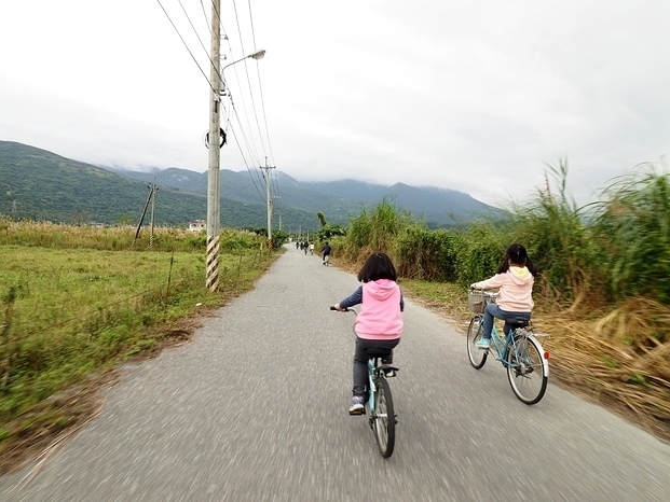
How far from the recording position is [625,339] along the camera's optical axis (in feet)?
15.6

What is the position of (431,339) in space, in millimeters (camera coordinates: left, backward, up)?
(-1624, -6141, -1516)

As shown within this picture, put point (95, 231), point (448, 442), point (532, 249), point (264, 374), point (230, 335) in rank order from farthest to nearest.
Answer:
point (95, 231) > point (532, 249) > point (230, 335) > point (264, 374) > point (448, 442)

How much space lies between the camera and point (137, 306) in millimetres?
6750

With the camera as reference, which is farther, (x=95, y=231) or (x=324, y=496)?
(x=95, y=231)

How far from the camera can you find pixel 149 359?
15.3ft

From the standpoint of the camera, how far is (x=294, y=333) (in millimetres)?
6151

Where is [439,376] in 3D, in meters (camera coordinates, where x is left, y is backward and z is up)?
(-1.25, -4.33, -1.51)

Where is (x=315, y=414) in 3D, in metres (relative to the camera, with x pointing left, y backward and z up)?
(0.18, -3.19, -1.46)

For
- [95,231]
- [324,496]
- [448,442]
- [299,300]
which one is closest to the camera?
[324,496]

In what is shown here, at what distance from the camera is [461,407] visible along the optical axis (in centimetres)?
345

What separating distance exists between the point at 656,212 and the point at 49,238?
105 feet

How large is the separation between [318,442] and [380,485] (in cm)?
63

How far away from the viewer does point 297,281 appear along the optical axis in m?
14.1

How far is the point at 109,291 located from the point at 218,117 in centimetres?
578

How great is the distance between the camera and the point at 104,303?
7.10m

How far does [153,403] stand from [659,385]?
5.16m

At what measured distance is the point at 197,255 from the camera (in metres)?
25.3

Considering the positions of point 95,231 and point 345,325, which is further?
point 95,231

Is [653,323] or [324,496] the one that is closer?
[324,496]

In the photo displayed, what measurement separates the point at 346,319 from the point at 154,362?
12.6 feet

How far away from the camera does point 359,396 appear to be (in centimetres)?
301

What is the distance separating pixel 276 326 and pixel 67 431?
13.0 feet
